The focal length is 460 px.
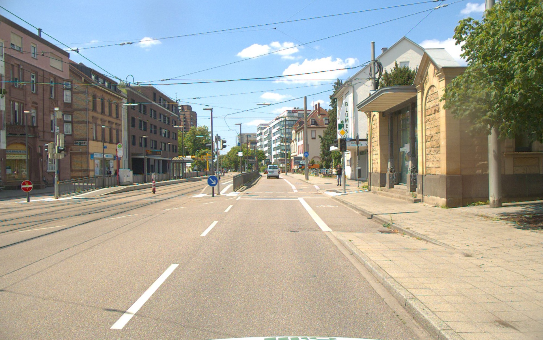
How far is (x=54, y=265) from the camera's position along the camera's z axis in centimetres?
750

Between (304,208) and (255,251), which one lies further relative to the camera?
(304,208)

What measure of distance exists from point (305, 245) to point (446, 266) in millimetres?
3030

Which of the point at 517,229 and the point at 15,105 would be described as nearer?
the point at 517,229

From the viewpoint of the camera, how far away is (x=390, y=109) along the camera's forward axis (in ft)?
75.3

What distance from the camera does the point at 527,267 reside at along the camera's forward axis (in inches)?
264

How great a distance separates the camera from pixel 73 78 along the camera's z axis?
58.8m

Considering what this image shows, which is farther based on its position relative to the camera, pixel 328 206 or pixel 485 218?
pixel 328 206

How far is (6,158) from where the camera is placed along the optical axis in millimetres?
40014

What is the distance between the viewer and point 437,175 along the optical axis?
648 inches

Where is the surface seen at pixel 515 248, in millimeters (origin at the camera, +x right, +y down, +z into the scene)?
(4311, 1393, 8203)

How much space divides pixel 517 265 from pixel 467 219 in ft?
19.0

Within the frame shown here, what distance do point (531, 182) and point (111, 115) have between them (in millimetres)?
62090

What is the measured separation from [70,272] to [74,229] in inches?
243

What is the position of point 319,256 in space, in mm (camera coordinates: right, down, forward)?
(781, 1512, 8138)

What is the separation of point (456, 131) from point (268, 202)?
9600mm

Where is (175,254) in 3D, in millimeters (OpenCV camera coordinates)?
(-1808, 1478, 8190)

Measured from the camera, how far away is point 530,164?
606 inches

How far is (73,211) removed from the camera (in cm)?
1879

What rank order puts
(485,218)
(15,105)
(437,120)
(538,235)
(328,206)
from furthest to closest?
(15,105) > (328,206) > (437,120) > (485,218) > (538,235)

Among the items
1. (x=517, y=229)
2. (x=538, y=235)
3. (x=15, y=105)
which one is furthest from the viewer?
(x=15, y=105)

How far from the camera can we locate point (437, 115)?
16.3 metres

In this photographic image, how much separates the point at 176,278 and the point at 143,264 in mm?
1171
